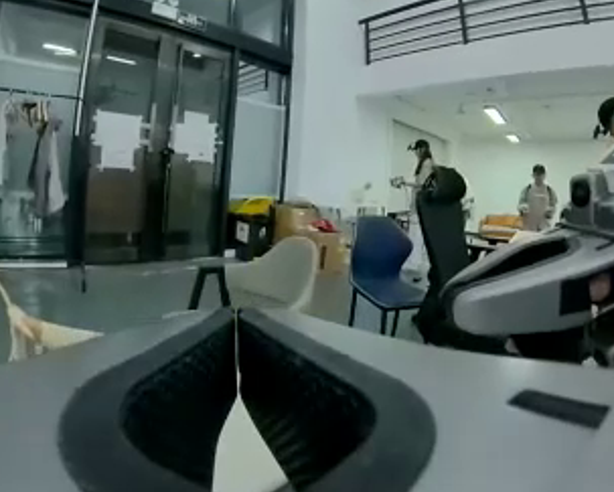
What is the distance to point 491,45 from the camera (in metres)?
3.029

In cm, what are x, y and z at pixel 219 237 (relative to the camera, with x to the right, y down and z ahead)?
(-98.0, -6.9, 341.9)

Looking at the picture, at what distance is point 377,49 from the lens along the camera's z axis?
401.8 centimetres

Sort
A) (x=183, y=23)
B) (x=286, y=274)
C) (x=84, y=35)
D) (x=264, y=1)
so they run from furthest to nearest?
(x=264, y=1), (x=183, y=23), (x=84, y=35), (x=286, y=274)

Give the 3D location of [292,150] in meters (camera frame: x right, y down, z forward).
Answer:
(-0.156, -1.192, 3.757)

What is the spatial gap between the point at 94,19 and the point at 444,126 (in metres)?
6.218

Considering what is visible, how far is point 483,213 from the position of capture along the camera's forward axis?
243.11 inches

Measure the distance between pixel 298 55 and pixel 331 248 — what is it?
245.6cm

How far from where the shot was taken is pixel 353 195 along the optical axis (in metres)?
4.462

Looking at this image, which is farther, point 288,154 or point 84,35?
point 288,154

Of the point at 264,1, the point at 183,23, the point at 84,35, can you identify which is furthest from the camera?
the point at 264,1

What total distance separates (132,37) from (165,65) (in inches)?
17.07

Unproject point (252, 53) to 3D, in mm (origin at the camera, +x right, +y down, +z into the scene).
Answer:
(-574, -2240, 3066)

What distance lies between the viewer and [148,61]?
228.2 centimetres

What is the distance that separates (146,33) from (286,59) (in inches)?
73.90

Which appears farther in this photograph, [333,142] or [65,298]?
[333,142]

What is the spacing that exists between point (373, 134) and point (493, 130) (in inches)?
116.21

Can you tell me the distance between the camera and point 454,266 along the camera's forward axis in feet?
4.735

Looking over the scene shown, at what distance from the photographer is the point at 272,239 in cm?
368.5

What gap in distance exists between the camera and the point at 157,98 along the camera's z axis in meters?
2.462

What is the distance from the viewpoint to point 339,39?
3751mm

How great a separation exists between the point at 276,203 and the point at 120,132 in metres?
2.022

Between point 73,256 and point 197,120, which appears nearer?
point 73,256
